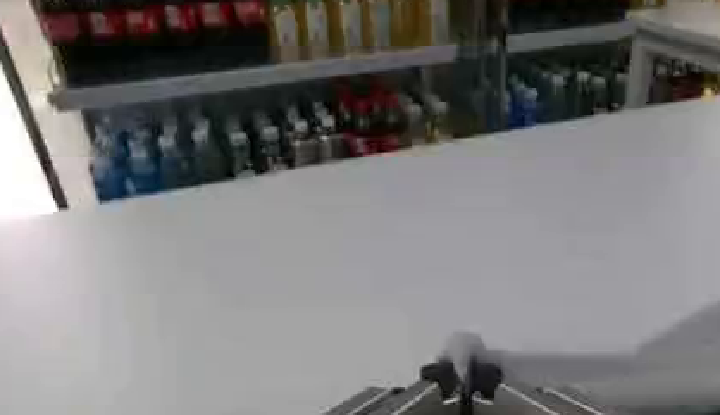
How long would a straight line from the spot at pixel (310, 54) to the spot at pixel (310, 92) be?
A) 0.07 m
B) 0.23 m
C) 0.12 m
B
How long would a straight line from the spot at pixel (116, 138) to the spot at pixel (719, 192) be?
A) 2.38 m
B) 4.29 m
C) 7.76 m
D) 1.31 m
D
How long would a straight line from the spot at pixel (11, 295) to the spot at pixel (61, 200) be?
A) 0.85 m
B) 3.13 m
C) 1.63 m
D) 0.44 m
A
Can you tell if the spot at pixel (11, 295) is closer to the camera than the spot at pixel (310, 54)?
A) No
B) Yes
B
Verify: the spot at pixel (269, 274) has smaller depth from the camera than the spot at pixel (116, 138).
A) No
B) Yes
B
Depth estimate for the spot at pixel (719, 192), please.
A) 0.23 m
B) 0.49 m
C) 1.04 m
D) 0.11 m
B
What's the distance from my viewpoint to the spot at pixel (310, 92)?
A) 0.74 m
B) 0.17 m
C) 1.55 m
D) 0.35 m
C
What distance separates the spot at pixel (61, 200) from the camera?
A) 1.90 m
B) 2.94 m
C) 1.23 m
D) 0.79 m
C
